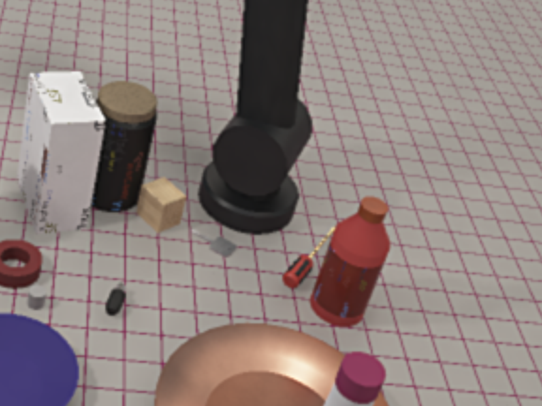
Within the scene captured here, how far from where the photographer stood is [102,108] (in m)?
1.120

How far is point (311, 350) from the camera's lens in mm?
1080

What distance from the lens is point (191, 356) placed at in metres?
1.030

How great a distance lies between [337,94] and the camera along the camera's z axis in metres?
1.554

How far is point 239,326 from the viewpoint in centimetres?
107.5

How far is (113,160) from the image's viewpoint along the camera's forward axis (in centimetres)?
114.7
